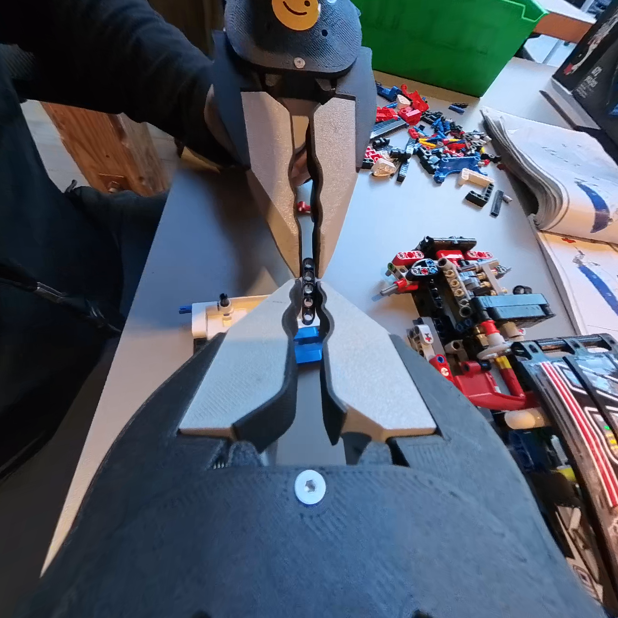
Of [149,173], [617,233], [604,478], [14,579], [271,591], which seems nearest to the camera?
[271,591]

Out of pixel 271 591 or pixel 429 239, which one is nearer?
pixel 271 591

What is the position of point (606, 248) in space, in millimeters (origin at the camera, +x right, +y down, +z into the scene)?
(322, -66, 281)

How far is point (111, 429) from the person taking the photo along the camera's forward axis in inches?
5.53

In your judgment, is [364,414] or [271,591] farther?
[364,414]

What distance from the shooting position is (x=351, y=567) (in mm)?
40

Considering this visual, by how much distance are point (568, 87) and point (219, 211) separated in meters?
0.747

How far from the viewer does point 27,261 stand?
0.177 metres

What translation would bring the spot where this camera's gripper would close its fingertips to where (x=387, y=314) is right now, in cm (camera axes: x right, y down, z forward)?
(6.2, 1.8, 5.1)

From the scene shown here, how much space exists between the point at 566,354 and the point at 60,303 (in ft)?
0.991

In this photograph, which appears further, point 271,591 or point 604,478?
point 604,478

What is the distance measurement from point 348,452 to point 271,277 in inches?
5.15

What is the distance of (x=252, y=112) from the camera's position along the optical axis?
0.456ft

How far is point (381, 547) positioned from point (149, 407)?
62mm

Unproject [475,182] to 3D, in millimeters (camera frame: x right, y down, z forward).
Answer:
(199, -151, 311)

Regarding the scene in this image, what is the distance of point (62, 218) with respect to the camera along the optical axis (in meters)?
0.221

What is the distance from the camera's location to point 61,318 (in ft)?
0.615

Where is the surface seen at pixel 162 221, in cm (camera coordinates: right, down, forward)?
(-12.0, -7.1, 21.2)

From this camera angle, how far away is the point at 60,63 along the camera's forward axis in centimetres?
22.9

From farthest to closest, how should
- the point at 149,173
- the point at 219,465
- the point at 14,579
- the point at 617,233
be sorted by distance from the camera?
the point at 149,173
the point at 617,233
the point at 14,579
the point at 219,465

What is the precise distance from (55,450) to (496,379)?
0.334 meters

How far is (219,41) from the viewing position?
0.137m

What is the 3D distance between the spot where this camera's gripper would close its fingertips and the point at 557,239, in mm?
299

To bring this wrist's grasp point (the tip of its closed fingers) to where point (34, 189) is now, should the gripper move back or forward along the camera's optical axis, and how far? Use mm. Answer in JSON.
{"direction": "forward", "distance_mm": 42}

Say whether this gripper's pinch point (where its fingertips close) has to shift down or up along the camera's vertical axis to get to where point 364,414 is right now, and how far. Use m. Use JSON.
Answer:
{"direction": "down", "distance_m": 0.041}

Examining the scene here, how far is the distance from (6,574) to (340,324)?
10.75 inches

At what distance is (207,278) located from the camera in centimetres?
19.4
